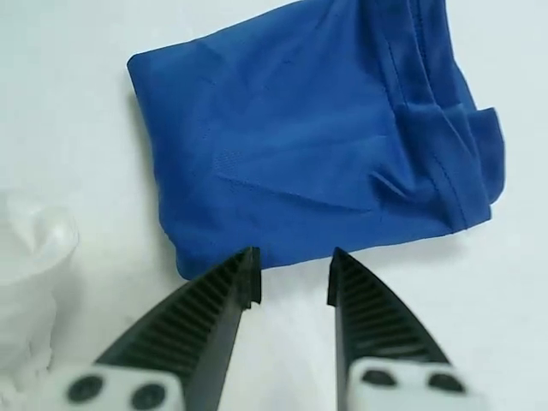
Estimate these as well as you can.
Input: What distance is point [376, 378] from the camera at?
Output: About 0.075 meters
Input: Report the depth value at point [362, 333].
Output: About 0.092 meters
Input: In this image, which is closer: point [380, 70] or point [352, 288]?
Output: Point [352, 288]
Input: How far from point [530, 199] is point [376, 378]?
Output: About 0.164 meters
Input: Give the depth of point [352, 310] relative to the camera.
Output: About 0.102 meters
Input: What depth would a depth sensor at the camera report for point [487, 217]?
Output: About 0.173 meters
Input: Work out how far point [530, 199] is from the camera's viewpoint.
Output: About 0.195 meters
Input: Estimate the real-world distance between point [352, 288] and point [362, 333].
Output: About 0.021 meters
